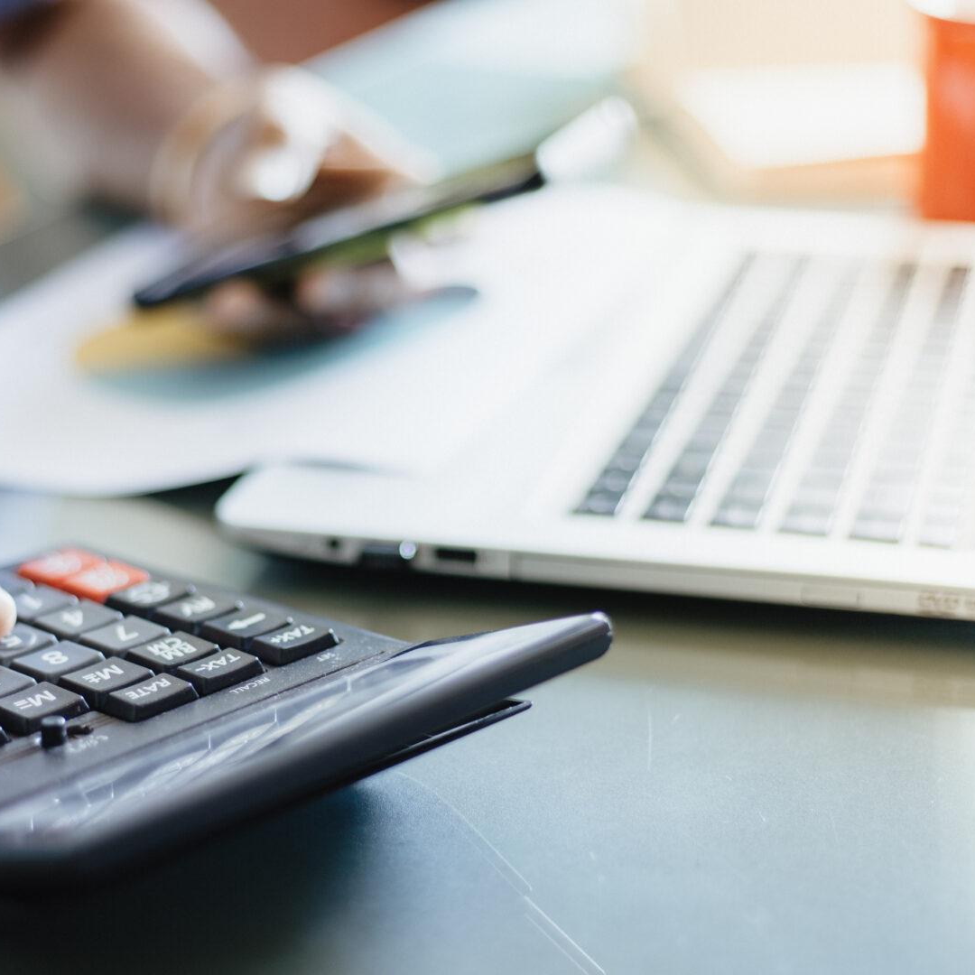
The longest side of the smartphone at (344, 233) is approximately 13.2 cm.
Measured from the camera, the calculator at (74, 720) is 45.2 cm away.
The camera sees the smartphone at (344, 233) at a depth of 71.0 cm.
